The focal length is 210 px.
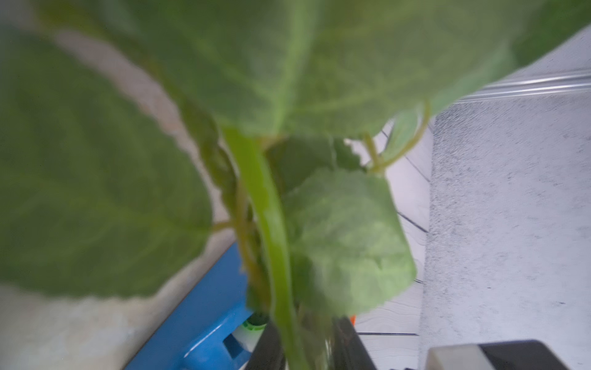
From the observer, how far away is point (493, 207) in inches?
20.21

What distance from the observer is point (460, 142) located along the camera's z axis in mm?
573

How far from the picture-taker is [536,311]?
0.443 metres

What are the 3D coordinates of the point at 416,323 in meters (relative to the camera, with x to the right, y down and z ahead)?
(0.318, 0.340, 0.555)

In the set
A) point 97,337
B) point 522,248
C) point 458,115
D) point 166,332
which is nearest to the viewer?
point 97,337

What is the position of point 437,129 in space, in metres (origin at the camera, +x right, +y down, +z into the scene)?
(0.414, -0.164, 0.612)

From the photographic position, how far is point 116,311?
0.337ft

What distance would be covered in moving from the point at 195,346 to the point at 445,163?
68.4 cm

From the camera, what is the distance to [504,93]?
1.683 feet

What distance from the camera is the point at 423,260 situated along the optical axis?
0.576 metres

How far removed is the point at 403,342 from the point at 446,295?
0.526ft

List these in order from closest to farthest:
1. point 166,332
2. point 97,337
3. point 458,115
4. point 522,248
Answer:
point 97,337 < point 166,332 < point 522,248 < point 458,115

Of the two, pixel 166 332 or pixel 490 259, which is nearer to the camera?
pixel 166 332

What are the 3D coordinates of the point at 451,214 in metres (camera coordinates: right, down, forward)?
(0.417, 0.066, 0.561)

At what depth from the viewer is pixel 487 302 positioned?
49.1 cm

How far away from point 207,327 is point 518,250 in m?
0.667

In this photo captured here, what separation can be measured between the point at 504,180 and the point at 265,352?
0.685 m

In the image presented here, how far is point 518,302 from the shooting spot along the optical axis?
1.510ft

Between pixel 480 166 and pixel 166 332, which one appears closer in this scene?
pixel 166 332

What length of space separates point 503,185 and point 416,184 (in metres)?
0.194

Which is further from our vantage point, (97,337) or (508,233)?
(508,233)

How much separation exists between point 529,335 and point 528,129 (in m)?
0.437

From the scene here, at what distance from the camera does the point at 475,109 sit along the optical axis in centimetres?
56.4
